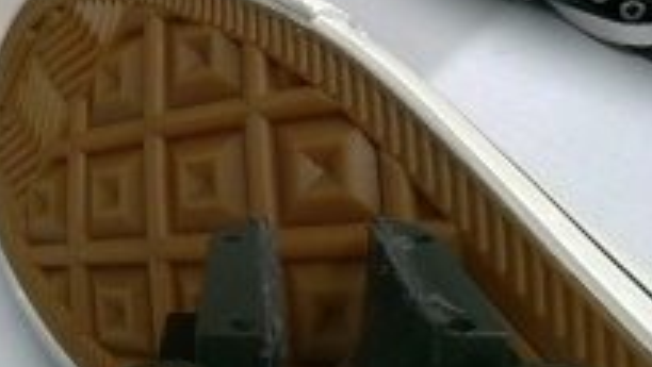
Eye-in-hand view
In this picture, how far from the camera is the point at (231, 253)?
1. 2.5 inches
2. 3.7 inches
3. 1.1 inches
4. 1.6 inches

2.

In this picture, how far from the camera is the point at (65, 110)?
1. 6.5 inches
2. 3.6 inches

1.

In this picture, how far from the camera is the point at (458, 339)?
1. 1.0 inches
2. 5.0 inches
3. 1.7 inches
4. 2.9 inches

4.

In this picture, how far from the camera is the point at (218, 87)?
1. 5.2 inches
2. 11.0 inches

1.

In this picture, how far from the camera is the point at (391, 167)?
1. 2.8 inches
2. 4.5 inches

2.

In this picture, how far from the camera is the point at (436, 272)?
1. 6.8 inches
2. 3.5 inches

2.

